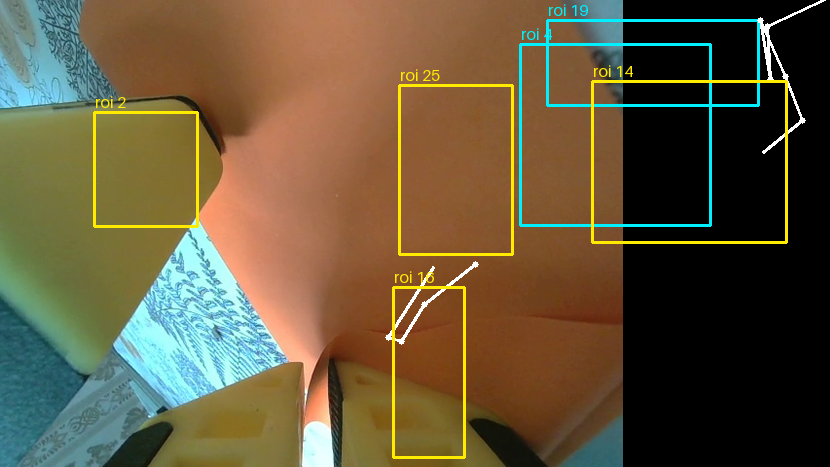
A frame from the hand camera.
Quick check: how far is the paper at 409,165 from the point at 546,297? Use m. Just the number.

0.025

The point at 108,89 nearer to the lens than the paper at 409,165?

no

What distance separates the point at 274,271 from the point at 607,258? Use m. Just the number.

0.070

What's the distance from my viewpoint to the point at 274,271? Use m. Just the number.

0.096

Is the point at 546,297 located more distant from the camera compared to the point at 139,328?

no

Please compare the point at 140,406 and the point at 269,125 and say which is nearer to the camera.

point at 269,125

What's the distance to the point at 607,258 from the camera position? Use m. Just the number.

0.041

